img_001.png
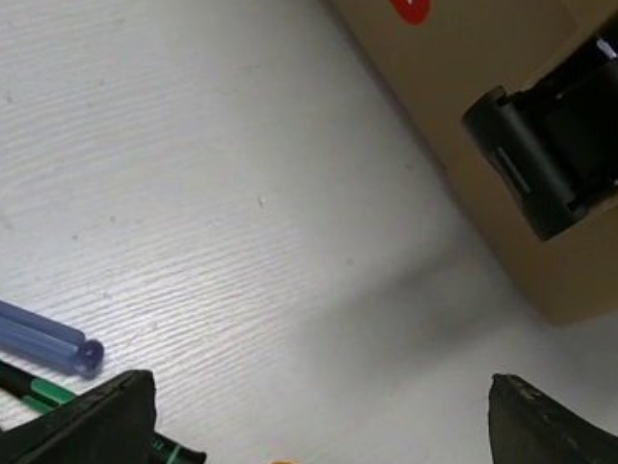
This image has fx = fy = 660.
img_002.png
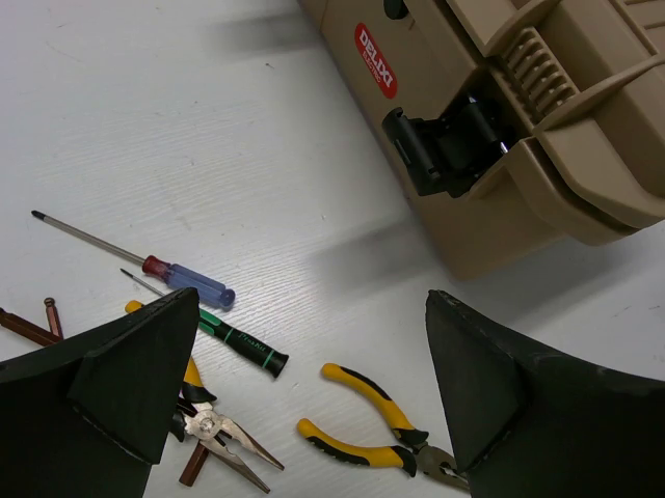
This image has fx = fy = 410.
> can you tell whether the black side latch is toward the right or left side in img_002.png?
Right.
